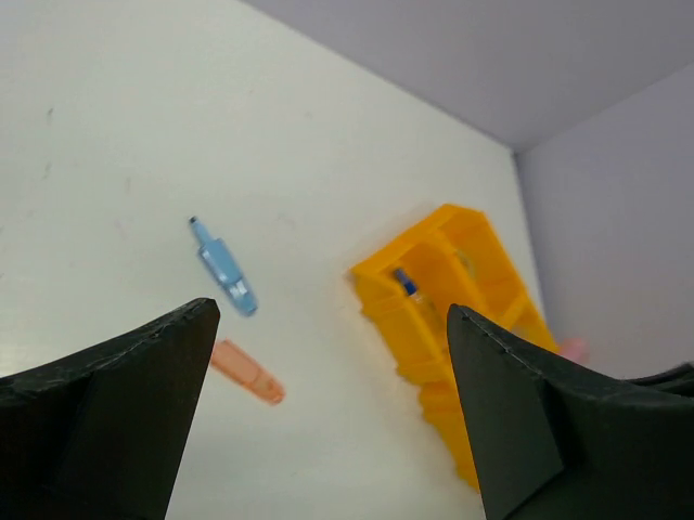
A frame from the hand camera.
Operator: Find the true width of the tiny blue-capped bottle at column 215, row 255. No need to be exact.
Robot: 27 mm.
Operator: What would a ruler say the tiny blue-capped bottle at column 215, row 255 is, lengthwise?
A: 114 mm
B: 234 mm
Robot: A
